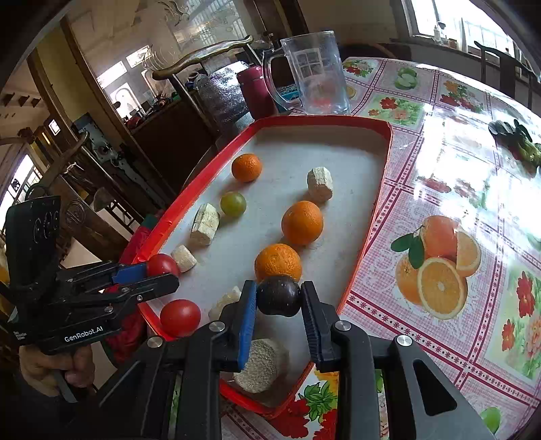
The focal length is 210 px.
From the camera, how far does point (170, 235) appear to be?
0.227 meters

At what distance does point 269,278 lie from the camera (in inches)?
4.70

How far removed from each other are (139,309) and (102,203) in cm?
195.2

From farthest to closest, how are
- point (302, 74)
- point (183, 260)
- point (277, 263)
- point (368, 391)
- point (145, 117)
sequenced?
1. point (145, 117)
2. point (302, 74)
3. point (183, 260)
4. point (277, 263)
5. point (368, 391)

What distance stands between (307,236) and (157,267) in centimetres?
13.5

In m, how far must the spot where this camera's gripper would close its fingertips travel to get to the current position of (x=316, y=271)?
0.041

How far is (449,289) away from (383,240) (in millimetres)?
70

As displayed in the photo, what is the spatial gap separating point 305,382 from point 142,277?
174mm

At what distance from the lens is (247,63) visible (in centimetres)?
67.0

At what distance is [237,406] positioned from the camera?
0.110 m

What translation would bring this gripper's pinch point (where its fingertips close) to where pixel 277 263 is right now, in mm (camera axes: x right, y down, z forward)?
(0, -16, 9)

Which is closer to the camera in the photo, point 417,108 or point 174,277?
point 174,277

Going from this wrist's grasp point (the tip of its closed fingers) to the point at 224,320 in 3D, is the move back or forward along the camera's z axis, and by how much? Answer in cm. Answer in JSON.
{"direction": "back", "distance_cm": 4.4}

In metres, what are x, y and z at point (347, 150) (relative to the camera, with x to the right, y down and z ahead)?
(0.087, -0.101, 0.230)

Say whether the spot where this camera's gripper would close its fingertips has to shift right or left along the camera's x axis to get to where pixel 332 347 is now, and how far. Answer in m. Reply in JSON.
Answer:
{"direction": "right", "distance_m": 0.021}

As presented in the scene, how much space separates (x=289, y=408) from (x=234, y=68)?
842 millimetres

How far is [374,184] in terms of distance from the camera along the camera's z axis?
0.612 ft

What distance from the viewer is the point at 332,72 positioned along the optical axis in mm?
226

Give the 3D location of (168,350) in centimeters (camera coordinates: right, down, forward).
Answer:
(-4.3, 4.7, 6.5)

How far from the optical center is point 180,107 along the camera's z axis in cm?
86.7

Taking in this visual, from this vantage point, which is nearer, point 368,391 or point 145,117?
point 368,391

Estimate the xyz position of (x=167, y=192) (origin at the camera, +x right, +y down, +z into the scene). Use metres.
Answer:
(-0.659, -0.246, 1.128)

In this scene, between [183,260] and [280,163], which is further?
[280,163]

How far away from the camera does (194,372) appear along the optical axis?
5.2 centimetres

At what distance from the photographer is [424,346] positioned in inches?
3.78

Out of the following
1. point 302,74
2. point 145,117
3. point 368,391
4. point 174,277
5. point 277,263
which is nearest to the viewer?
point 368,391

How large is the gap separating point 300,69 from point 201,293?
317mm
